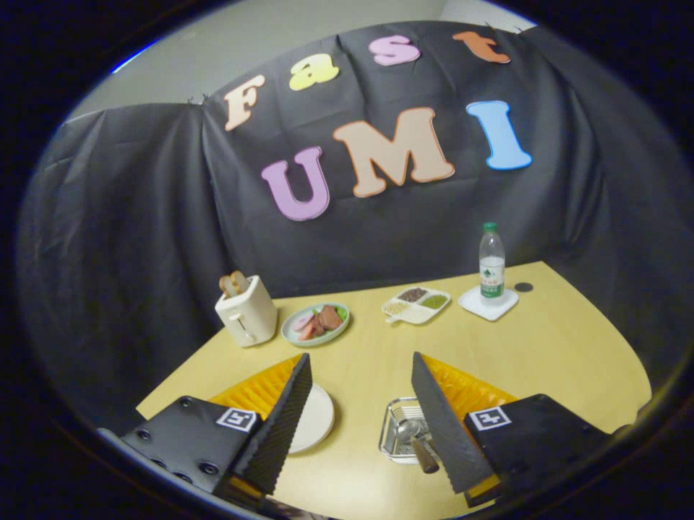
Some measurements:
camera range to the wooden-handled spoon at (417, 440):
8 inches
spatial distance the white plate at (316, 419) to the wooden table at (551, 346):
18 inches
nearer to lens (the point at (344, 240) / the white plate at (316, 419)):
the white plate at (316, 419)
